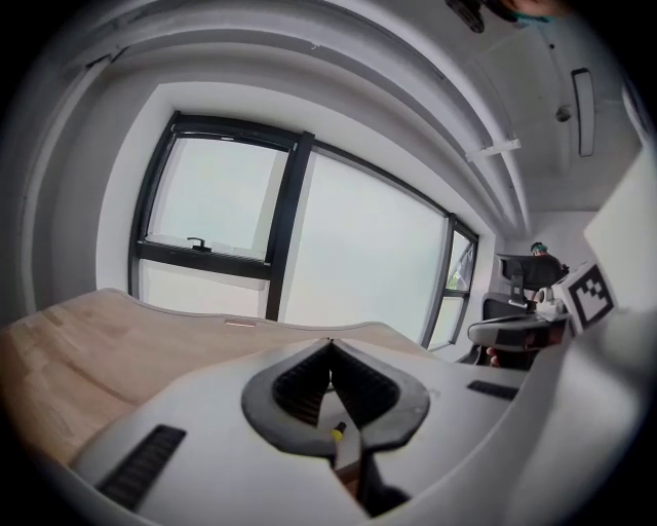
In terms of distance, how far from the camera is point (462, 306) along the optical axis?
70.66 inches

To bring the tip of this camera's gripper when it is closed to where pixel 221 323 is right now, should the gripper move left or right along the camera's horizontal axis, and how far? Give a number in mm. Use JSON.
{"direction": "left", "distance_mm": 387}

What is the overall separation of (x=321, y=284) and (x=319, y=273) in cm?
7.6

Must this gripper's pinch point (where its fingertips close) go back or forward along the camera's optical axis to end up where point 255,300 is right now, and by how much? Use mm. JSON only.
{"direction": "forward", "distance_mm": 778}

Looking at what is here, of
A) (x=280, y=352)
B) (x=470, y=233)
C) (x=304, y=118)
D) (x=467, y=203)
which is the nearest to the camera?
(x=280, y=352)

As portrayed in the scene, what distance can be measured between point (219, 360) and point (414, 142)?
1.453 meters

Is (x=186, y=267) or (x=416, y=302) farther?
(x=416, y=302)

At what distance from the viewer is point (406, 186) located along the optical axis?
1.178 meters

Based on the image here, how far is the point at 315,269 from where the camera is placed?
104.2cm

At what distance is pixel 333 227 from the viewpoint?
3.463ft

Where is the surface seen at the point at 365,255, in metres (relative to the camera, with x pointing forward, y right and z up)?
(1.171, 0.294, 0.056)

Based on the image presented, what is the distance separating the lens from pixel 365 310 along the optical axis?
1.230m

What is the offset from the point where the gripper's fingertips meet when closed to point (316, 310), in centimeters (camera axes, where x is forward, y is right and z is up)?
(96.6, -8.7, -29.2)

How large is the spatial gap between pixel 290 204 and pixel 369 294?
890 millimetres

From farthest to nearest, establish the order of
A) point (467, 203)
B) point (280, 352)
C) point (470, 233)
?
point (470, 233) > point (467, 203) > point (280, 352)

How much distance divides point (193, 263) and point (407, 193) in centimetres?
169.1

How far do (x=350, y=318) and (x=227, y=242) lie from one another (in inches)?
40.52

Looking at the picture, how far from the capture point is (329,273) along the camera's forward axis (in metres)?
1.079

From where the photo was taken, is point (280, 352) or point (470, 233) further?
point (470, 233)

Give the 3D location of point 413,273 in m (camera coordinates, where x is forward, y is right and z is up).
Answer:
(1.387, 0.827, -0.109)

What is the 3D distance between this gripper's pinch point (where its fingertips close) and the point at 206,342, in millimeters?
458

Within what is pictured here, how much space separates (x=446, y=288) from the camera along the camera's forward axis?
1.604 m

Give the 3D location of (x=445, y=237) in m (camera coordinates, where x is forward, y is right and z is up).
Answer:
(1.523, 1.346, 0.284)

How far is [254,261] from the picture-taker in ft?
2.736

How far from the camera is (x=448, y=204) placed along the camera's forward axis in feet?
4.267

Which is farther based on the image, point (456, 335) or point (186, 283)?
point (456, 335)

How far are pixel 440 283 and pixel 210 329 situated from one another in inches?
79.20
